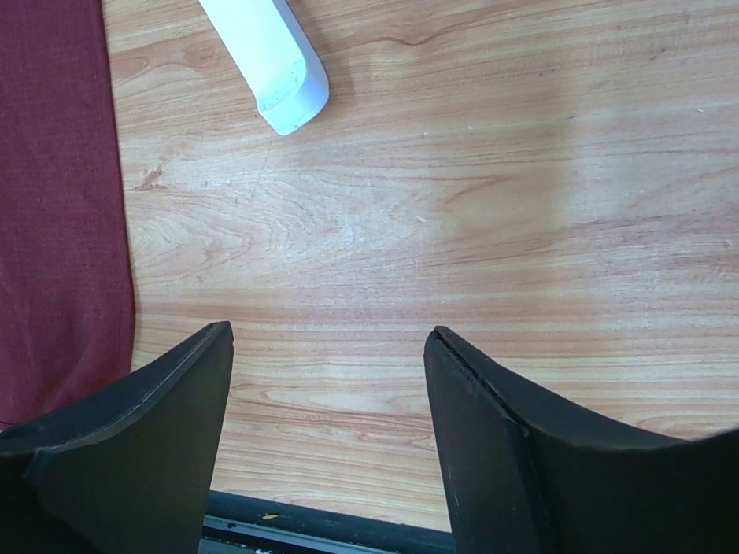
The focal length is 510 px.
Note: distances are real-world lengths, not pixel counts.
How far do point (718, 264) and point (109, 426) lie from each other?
22.2cm

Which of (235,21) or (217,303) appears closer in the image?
(235,21)

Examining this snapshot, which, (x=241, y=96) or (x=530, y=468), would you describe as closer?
(x=530, y=468)

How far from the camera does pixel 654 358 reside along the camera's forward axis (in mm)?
223

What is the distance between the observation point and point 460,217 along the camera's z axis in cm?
23.2

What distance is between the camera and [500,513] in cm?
8.4

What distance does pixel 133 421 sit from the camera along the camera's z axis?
0.076m

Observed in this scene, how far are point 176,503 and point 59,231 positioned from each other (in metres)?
0.276

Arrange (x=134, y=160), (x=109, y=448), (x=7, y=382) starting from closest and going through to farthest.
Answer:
(x=109, y=448) < (x=134, y=160) < (x=7, y=382)

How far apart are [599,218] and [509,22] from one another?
0.087 meters

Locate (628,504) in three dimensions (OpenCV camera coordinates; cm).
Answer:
(2.6, 2.3, 5.4)

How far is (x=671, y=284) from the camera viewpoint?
214 mm

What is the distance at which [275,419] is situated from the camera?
0.969 ft

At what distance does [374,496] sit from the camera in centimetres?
28.9

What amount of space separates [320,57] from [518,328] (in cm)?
15.3

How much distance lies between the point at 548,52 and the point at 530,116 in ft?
0.081

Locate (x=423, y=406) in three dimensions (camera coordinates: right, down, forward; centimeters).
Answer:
(2.7, 6.6, 26.3)

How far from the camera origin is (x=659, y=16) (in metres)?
0.191

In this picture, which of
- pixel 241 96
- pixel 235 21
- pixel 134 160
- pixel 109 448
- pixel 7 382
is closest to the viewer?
pixel 109 448

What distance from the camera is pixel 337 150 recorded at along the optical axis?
9.46 inches

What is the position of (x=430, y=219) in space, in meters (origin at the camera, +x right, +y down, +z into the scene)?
(0.028, -0.027, 0.236)

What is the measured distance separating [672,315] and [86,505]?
22.3 centimetres

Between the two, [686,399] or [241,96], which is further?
[241,96]
